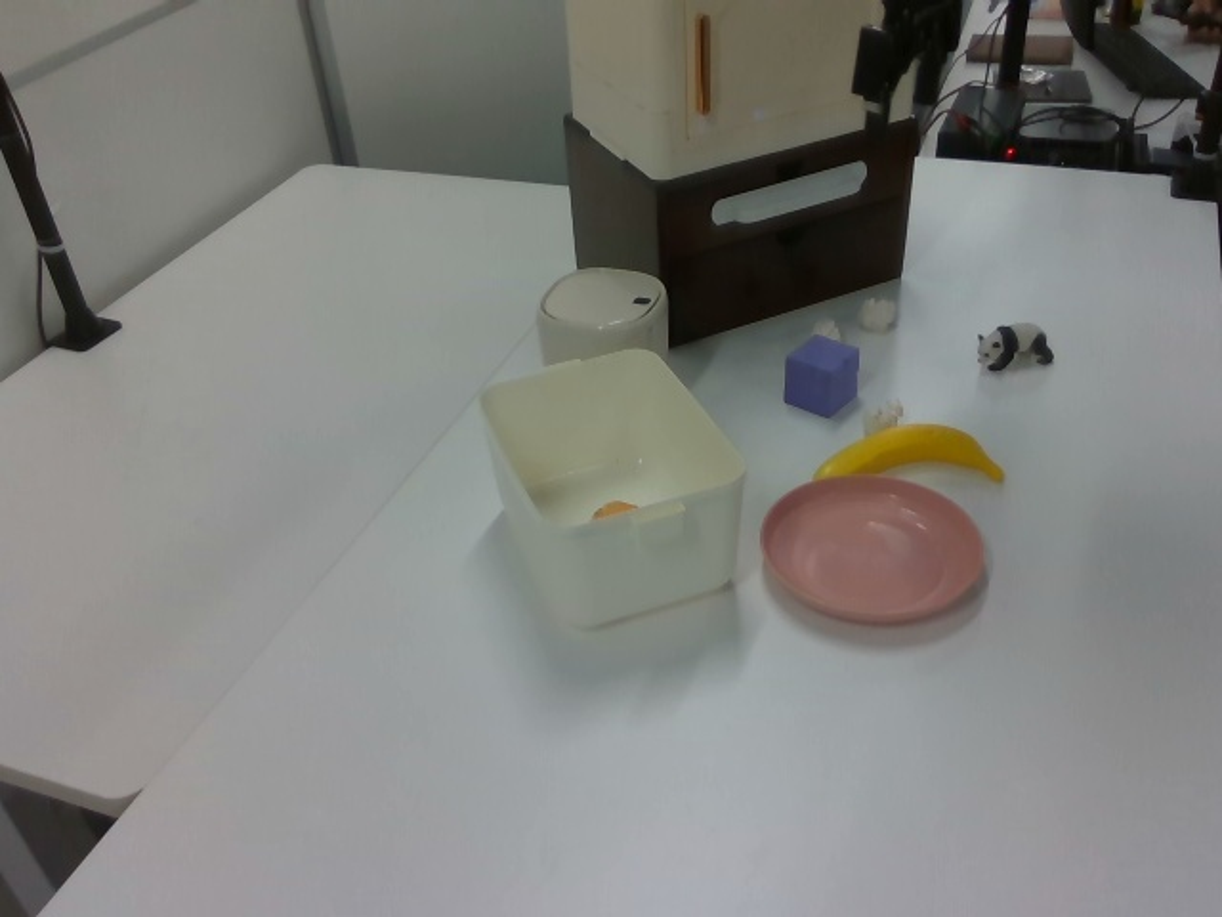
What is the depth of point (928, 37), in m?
1.061
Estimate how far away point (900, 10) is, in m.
1.011
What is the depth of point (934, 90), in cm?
111.6
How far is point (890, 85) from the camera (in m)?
1.041
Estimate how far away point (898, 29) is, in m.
1.018
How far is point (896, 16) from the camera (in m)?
1.015
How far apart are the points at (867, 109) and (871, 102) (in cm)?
0.9
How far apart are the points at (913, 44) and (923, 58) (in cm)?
8.3
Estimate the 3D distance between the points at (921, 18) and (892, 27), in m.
0.039
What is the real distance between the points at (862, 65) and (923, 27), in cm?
6.7
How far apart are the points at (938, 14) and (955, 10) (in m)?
0.032
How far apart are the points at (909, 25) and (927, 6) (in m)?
0.025
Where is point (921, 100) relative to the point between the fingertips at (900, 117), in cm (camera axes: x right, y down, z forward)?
2.6, -2.4, 2.4
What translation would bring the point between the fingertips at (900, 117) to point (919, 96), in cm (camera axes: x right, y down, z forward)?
2.4, -2.7, 2.3
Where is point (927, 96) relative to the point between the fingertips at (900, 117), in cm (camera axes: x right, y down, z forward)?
3.0, -2.5, 1.8
